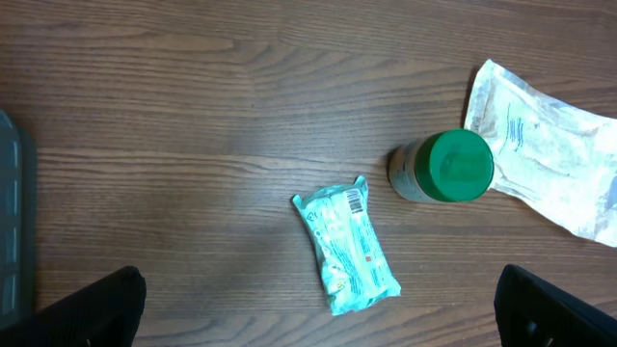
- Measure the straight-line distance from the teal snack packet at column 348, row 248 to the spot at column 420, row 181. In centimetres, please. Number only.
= 9.5
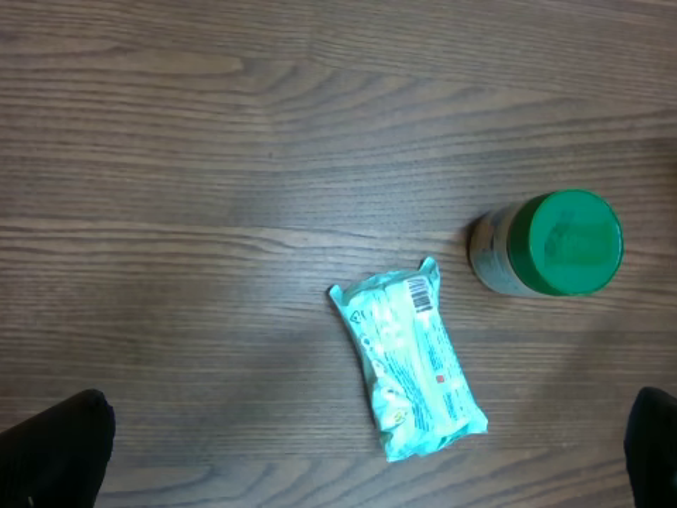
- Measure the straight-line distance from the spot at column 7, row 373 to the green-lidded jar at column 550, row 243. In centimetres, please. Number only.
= 34.7
